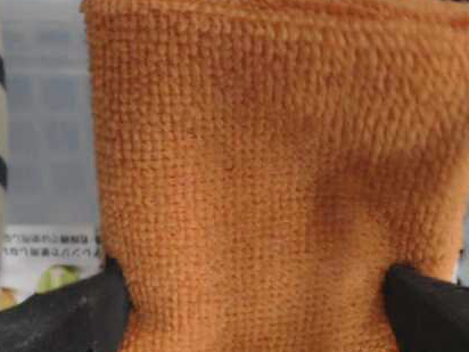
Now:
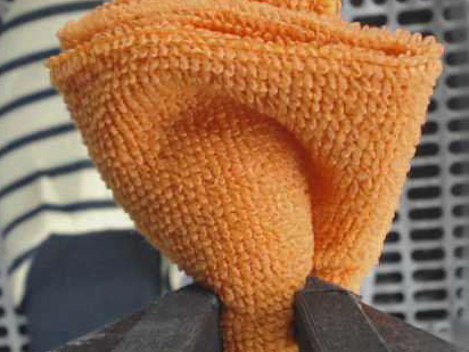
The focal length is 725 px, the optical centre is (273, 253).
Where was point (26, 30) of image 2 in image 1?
out of view
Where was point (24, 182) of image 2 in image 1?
out of view
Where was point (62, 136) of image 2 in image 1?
out of view
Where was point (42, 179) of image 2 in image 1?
out of view
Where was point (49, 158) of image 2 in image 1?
out of view
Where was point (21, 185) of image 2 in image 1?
out of view
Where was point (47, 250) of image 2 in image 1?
out of view
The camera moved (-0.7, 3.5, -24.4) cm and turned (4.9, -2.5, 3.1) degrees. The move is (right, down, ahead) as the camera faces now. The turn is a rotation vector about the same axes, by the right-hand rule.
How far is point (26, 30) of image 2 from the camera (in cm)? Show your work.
Same point in image 1: out of view, so can't triangulate
Estimated depth ≈ 34.3 cm
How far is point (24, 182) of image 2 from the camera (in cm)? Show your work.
Same point in image 1: out of view, so can't triangulate
Estimated depth ≈ 35.5 cm
